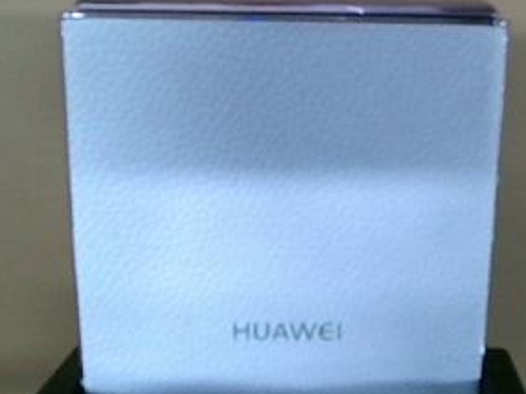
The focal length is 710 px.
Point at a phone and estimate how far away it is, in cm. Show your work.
Location: (285, 159)
Endpoints: (74, 230), (491, 230)
Apparent span = 491 - 74 = 417 px
Real span ≈ 7.7 cm
Distance from the camera = focal length · real span / apparent span = 710 · 7.7 / 417 = 13.1 cm
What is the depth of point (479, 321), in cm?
13.7
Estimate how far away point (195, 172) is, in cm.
12.9
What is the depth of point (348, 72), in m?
0.127
